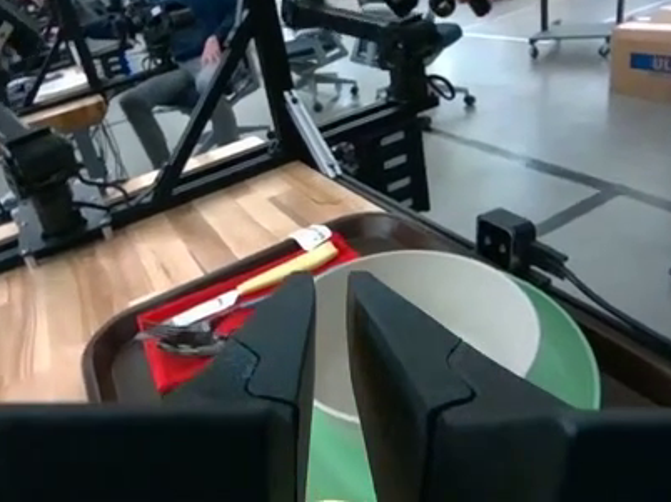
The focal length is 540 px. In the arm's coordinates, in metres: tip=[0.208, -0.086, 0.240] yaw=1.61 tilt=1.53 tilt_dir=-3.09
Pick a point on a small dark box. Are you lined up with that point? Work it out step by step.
Small dark box: pixel (504, 235)
Spot straight below the gripper: below the picture
Gap right in the picture ≈ 0.143 m
Gap up in the picture ≈ 0.337 m
Picture right, in the arm's axes = (cos(yaw), sin(yaw)) = (cos(1.61), sin(1.61)) = (-0.039, 0.999)
Picture up, in the arm's axes = (-sin(yaw), cos(yaw)) = (-0.999, -0.039)
Move = gap right × picture right + gap up × picture up = 0.143 × (-0.039, 0.999) + 0.337 × (-0.999, -0.039) = (-0.342, 0.130) m
Goal = tip + move = (0.208, -0.086) + (-0.342, 0.130) = (-0.134, 0.044) m
Distance to move = √((-0.342)² + 0.130²) = 0.366 m
Lined up (within 0.02 m)? 0.366 ≥ 0.02, so no
